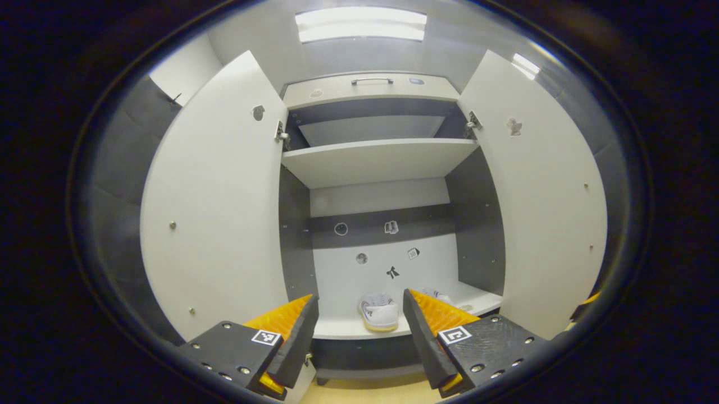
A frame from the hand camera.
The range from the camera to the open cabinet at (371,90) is 413 mm.
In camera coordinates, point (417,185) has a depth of 634 mm.
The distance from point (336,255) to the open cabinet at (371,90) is 598 mm.
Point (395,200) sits 625 mm from the camera.
